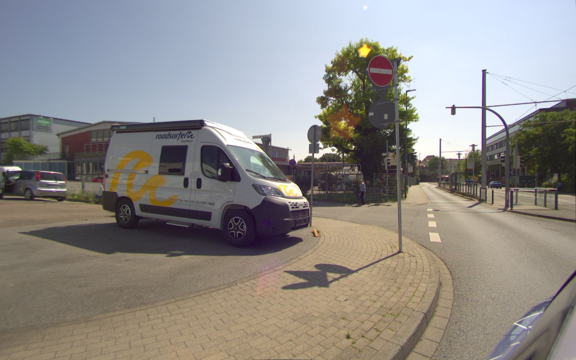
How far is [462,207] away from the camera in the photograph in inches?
679

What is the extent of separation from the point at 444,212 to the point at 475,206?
5.02 metres

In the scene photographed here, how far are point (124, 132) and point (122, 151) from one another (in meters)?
0.49

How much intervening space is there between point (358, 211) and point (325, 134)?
16975mm

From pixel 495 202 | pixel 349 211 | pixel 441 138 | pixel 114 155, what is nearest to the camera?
pixel 114 155

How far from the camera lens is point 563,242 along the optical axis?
749 centimetres

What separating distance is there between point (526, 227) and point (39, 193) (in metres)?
20.9

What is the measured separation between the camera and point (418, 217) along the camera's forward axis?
12446 millimetres

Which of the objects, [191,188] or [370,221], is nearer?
[191,188]

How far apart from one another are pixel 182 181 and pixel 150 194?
104cm

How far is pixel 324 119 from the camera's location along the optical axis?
29.7 metres

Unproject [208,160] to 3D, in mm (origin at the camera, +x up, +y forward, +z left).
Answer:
(361, 6718, 1710)

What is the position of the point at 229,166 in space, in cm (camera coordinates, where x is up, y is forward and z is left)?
(19, 588, 107)

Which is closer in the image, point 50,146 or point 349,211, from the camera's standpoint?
point 349,211

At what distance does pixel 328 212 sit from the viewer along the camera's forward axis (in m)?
14.7

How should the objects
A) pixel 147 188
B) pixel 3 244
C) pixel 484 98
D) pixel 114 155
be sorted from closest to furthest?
1. pixel 3 244
2. pixel 147 188
3. pixel 114 155
4. pixel 484 98

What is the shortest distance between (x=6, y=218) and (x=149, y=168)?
5153mm

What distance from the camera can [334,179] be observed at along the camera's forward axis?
21714mm

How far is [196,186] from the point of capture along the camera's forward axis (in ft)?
21.1

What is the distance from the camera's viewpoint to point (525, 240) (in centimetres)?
775

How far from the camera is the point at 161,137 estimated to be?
7.08 m

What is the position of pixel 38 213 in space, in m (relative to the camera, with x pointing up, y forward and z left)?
(-1.18, 10.03, 8.26)

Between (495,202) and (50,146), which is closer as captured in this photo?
(495,202)
